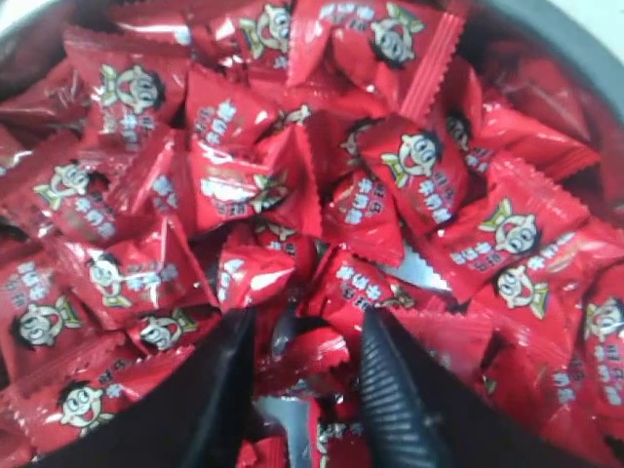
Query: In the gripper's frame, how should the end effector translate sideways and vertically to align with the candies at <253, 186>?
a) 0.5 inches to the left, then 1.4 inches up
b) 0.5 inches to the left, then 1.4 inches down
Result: a)
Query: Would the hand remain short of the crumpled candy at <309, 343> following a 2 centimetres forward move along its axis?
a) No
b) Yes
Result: a)
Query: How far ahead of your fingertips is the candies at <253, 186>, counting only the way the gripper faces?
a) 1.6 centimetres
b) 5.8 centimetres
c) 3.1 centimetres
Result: a)
